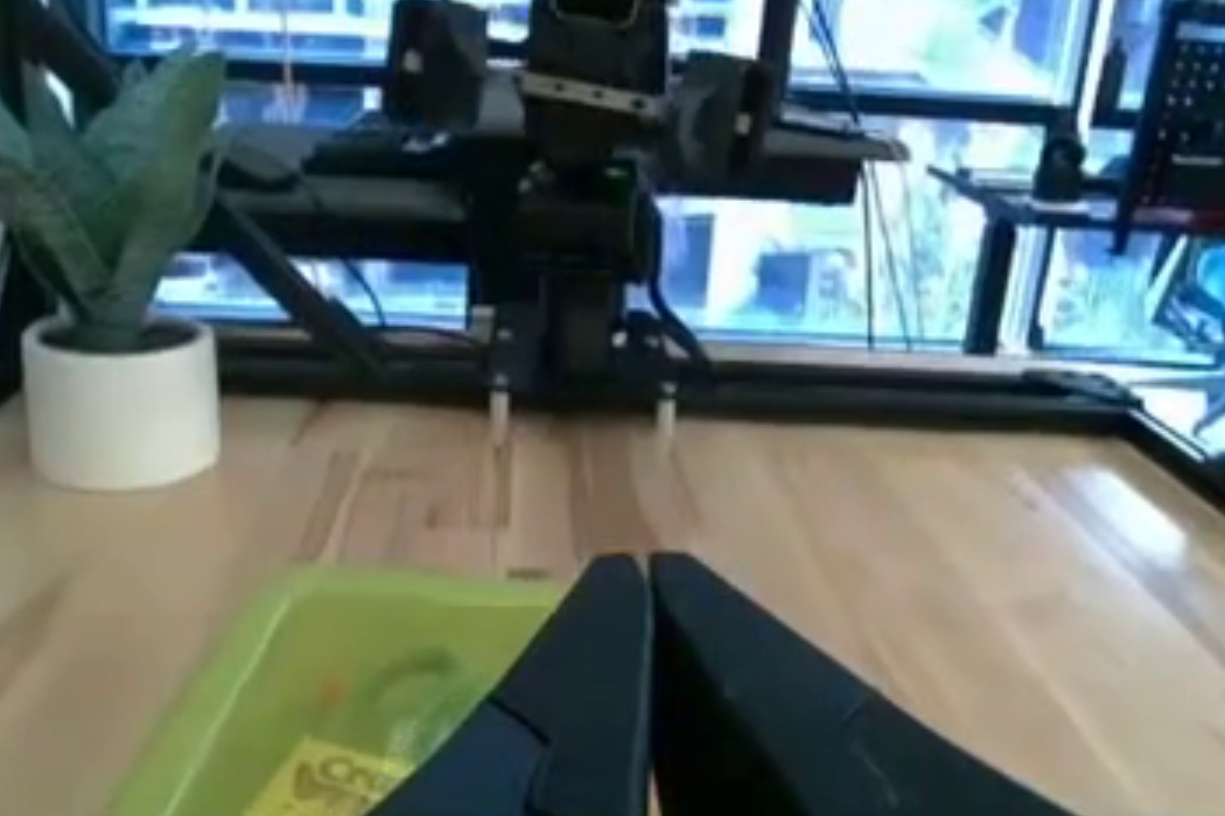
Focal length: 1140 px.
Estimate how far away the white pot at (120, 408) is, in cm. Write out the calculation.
Physical span ≈ 9.6 cm
Edge pixels: (26, 402), (218, 402)
Span in the image = 218 - 26 = 192 px
Distance from the camera = focal length × physical span / span in the image = 1140 × 9.6 / 192 = 57.0 cm
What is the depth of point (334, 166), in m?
1.18
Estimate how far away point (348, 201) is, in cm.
111.0
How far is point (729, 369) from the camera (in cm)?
78.8
